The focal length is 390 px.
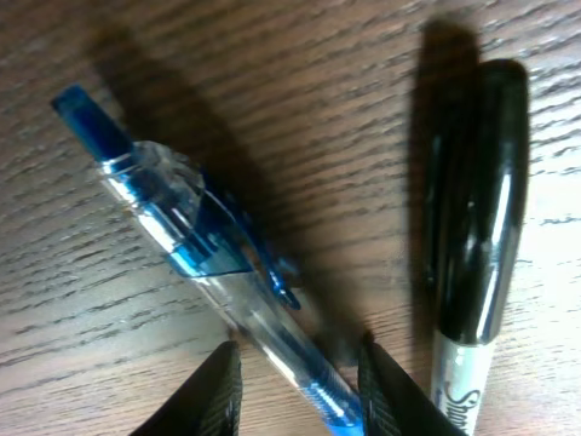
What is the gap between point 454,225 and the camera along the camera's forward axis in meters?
0.063

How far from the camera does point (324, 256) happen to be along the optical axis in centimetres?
8.0

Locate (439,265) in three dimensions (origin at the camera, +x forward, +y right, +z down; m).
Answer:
(0.071, 0.027, 0.009)

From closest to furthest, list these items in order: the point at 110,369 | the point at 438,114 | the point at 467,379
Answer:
the point at 438,114, the point at 467,379, the point at 110,369

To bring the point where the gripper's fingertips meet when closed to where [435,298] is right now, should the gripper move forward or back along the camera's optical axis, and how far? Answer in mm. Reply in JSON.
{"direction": "back", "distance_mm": 17}

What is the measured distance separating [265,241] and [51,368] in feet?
0.250

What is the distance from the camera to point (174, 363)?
10.4 cm

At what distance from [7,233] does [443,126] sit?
86 mm

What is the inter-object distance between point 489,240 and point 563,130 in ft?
0.074

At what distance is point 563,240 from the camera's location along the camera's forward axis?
0.075 m

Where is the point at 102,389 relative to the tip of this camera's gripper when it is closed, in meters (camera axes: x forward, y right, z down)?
(0.017, -0.056, 0.014)

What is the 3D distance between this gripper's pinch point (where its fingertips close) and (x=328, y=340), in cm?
0.8

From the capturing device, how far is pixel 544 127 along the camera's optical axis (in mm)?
62

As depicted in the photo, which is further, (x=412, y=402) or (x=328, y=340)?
(x=328, y=340)

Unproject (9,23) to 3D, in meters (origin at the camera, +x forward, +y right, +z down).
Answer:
(0.058, -0.041, -0.028)

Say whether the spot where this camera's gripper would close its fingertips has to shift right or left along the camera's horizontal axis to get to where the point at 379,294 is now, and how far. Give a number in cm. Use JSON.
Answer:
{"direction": "right", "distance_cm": 1.7}

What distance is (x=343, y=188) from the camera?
0.071 metres

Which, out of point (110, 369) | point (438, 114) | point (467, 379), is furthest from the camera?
point (110, 369)

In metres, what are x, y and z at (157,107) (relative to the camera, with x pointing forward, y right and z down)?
(0.063, -0.021, -0.018)

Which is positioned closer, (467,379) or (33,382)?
(467,379)

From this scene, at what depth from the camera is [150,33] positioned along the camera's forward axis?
0.057m

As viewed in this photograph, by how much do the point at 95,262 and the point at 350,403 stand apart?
7.0 cm

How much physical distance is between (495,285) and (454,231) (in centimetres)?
1.2

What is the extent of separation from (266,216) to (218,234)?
12 mm

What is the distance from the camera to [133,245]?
0.081m

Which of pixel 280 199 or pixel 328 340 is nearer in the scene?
pixel 280 199

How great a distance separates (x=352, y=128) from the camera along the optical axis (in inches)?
2.53
